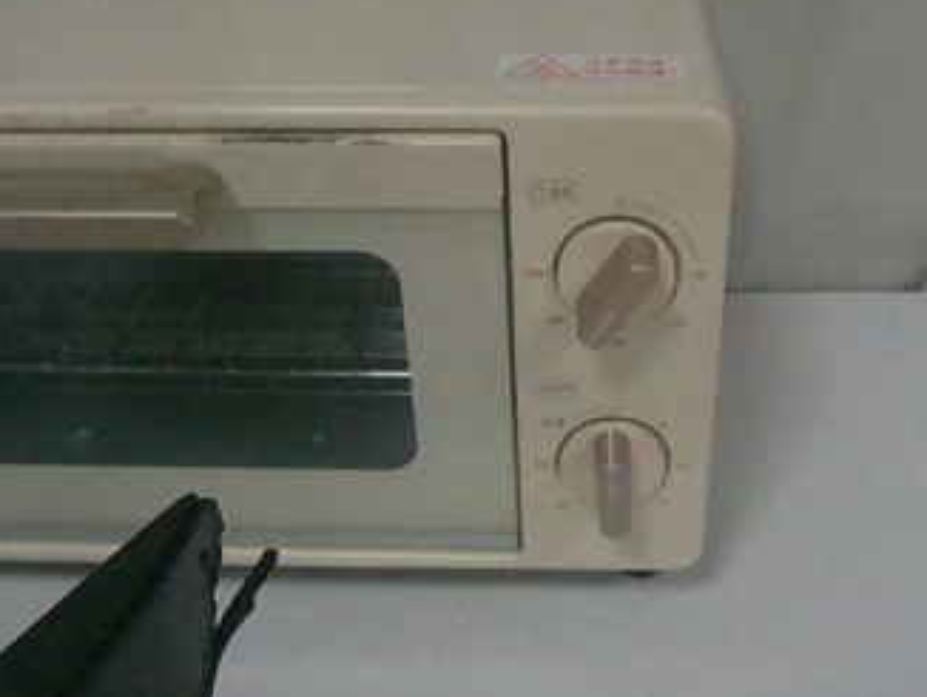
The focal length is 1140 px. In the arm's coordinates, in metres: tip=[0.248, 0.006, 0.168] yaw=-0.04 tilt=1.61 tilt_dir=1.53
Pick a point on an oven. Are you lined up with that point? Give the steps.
Oven: at (612, 365)
Where the gripper would land if lowered straight down: below the picture
Offset right in the picture ≈ 0.012 m
Offset up in the picture ≈ 0.217 m
Picture right, in the arm's axes = (cos(yaw), sin(yaw)) = (cos(-0.04), sin(-0.04)) = (0.999, -0.040)
Picture up, in the arm's axes = (-sin(yaw), cos(yaw)) = (0.040, 0.999)
Move = offset right × picture right + offset up × picture up = 0.012 × (0.999, -0.040) + 0.217 × (0.040, 0.999) = (0.021, 0.216) m
New position = tip + move = (0.248, 0.006) + (0.021, 0.216) = (0.269, 0.222) m
Distance to move = √(0.021² + 0.216²) = 0.217 m
Lined up (within 0.02 m)? 0.217 ≥ 0.02, so no
